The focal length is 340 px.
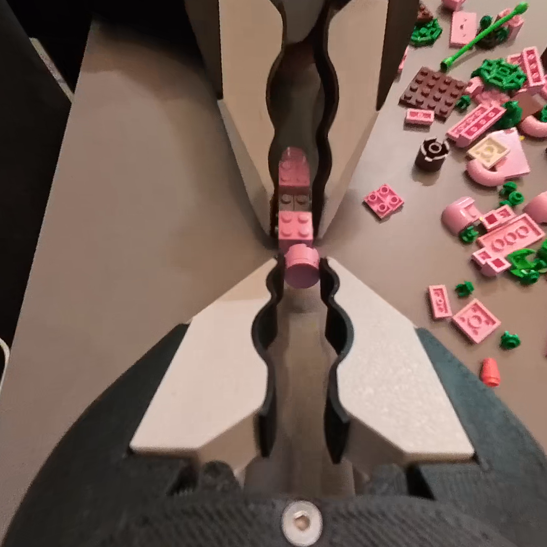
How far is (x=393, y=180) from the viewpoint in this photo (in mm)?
194

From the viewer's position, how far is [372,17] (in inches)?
5.56

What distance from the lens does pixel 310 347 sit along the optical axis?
162 millimetres

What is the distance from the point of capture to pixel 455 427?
0.06 m

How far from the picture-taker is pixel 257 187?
0.536 feet

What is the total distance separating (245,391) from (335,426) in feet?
0.07

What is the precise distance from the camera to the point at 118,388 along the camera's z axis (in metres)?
0.08

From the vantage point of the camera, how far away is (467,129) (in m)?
0.19

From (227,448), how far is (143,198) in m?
0.17

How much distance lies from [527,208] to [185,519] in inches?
8.19

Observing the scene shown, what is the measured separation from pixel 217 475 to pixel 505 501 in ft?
0.16

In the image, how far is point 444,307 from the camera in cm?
15.7

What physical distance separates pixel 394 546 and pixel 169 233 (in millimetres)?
180

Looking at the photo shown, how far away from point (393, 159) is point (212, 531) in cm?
20.1

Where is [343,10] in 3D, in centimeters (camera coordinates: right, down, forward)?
(2.9, -10.6, 14.0)

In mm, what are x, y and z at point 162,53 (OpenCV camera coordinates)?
(-76, -155, 256)

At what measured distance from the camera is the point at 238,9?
0.454 feet

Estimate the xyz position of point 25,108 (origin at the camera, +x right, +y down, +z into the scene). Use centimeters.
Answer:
(-14.7, -9.8, 22.4)
